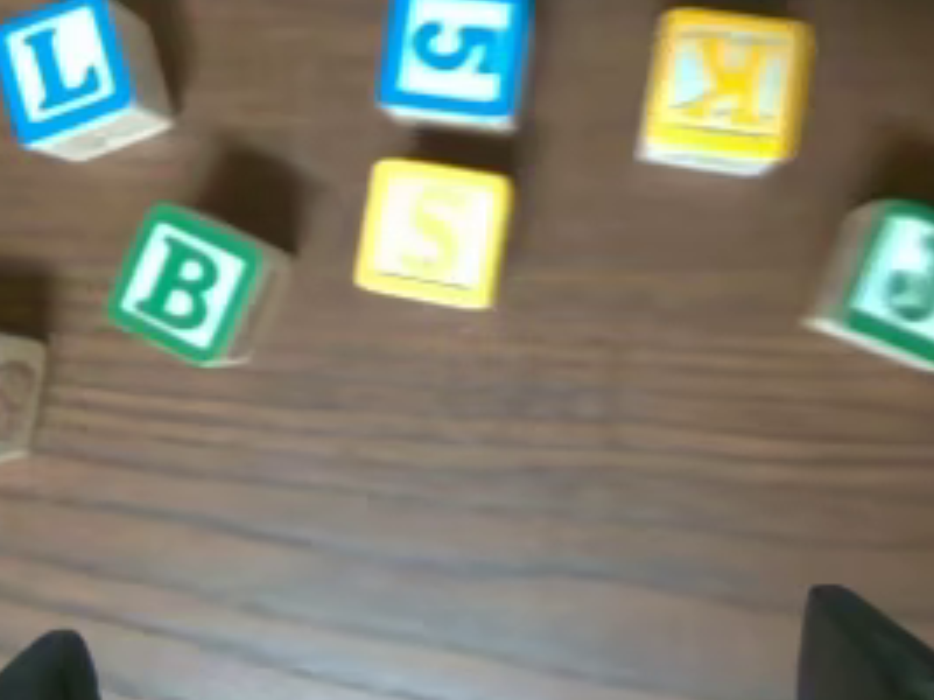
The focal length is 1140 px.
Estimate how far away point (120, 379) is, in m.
0.296
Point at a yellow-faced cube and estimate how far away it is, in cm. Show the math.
Position in the image: (435, 222)
Edges: (367, 222), (501, 245)
Size in the image = sqrt((501 - 367)**2 + (245 - 222)**2) = 136 px
True size ~ 3.1 cm
Depth = focal length * true size / size in the image = 1140 * 3.1 / 136 = 26.0 cm
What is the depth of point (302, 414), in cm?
28.9
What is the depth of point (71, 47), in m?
0.269
